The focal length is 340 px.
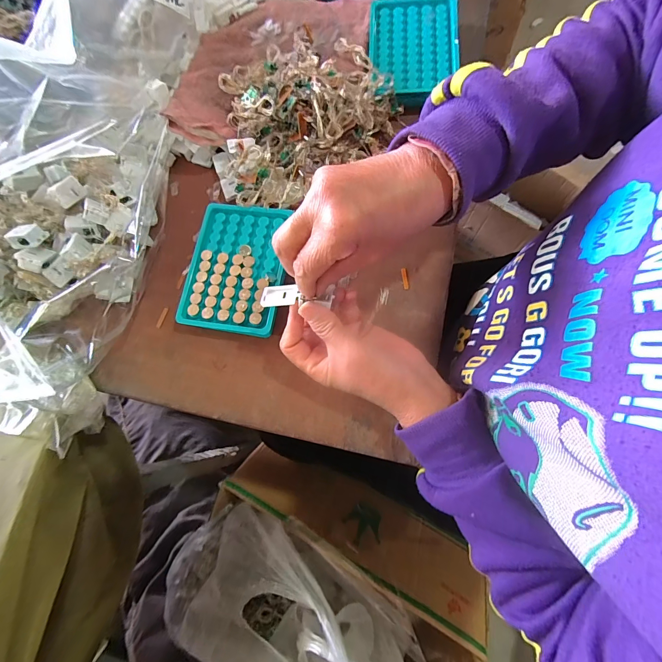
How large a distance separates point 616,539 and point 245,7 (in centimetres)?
62.9

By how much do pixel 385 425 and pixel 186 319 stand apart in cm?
21.2

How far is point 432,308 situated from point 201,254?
23.3cm

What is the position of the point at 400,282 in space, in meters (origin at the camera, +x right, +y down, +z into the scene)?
(0.067, -0.047, 0.334)

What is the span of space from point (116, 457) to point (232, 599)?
8.34 inches

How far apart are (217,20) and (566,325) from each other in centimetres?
52.9

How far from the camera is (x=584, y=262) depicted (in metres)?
0.21

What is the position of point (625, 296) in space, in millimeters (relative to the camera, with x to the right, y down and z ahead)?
(153, -18, 178)

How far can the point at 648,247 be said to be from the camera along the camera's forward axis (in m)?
0.17

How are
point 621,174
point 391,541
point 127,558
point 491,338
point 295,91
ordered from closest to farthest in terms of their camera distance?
point 621,174
point 491,338
point 295,91
point 127,558
point 391,541

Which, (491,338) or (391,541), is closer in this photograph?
(491,338)

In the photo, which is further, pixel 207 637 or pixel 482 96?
pixel 207 637

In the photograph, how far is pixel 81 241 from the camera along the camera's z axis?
317 mm

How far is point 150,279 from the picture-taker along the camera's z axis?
0.36m

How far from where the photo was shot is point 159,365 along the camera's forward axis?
344 millimetres

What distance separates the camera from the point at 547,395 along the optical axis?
19.7 centimetres

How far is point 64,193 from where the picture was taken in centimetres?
31.3

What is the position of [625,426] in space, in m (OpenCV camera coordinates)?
(0.136, 0.044, 0.158)

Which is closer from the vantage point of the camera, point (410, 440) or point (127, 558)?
point (410, 440)

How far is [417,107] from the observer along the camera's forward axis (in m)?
0.38

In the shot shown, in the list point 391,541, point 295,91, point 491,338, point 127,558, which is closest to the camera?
point 491,338

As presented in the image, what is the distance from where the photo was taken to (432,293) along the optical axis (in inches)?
12.98

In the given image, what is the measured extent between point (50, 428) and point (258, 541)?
266mm
